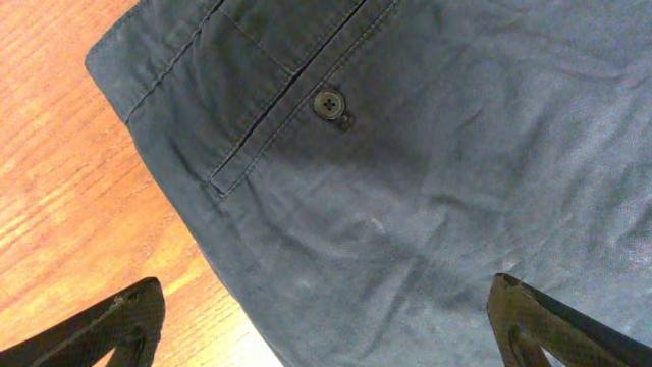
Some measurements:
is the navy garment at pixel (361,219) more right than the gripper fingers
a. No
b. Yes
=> b. Yes
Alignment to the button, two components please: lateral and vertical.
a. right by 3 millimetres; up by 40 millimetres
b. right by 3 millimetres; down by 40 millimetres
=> a. right by 3 millimetres; up by 40 millimetres
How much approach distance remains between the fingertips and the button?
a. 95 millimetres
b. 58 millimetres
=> a. 95 millimetres
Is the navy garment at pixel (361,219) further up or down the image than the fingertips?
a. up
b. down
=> a. up
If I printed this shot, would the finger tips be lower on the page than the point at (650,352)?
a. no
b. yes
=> a. no
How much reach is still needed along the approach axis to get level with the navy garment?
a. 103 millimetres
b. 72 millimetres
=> b. 72 millimetres
